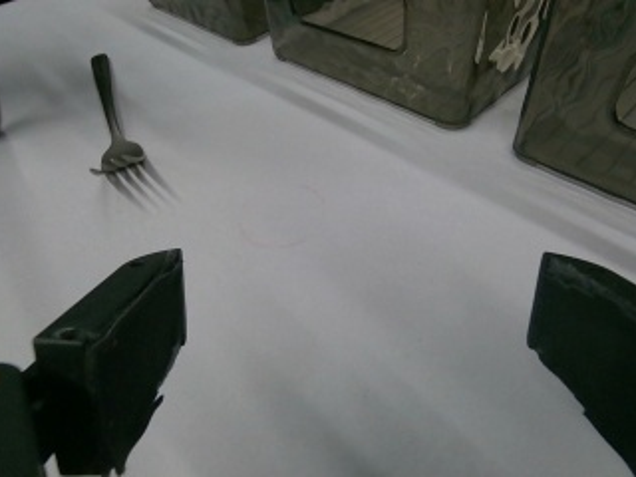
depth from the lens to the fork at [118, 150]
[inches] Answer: Roughly 9.5 in.
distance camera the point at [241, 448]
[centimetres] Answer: The camera is 13.0 cm from the point at [241, 448].
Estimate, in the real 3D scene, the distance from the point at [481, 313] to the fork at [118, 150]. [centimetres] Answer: That's roughly 20.8 cm.
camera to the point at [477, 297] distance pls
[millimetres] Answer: Somewhere near 153 mm.
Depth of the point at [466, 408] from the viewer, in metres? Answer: It's roughly 0.129 m from the lens.
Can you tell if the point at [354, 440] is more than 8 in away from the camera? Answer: no
